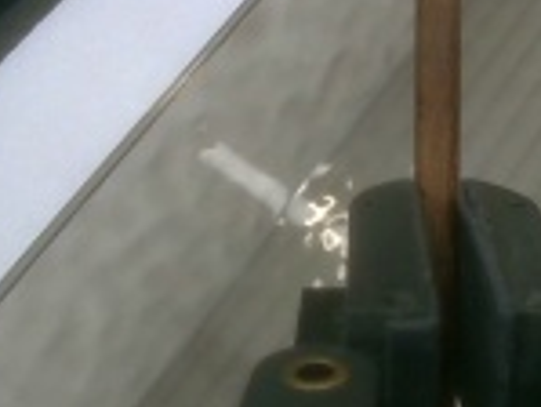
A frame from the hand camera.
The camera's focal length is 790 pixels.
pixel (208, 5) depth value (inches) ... 12.8
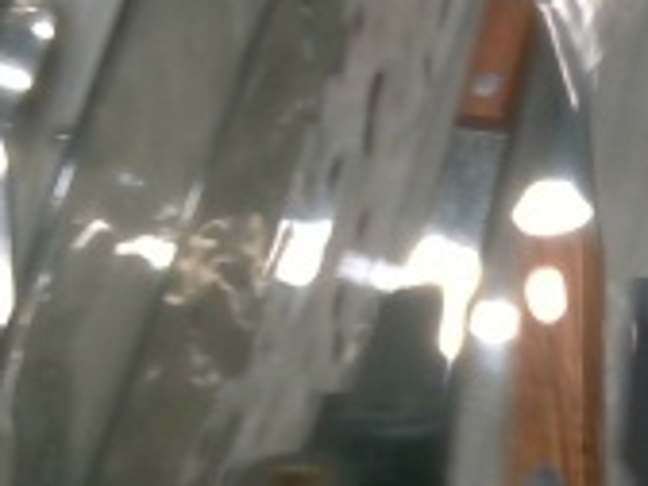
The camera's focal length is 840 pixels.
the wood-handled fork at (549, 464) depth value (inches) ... 3.2
